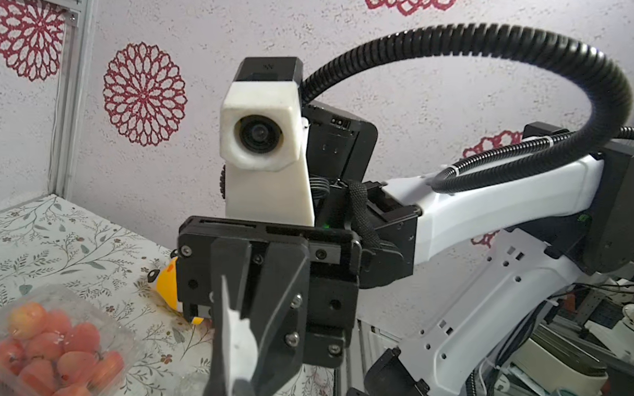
Pixel 109,391 has a depth from the camera of 35.9 centimetres.
The strawberry box at pixel 55,356 has a depth from the camera of 34.8 centimetres.
Pixel 599,377 has a depth from the camera of 81.5 centimetres.
Pixel 163,78 has a depth from the camera of 69.3 centimetres.
Pixel 358,62 has a depth from the camera of 14.8 centimetres.
Pixel 58,43 has a depth from the camera of 63.6 centimetres.
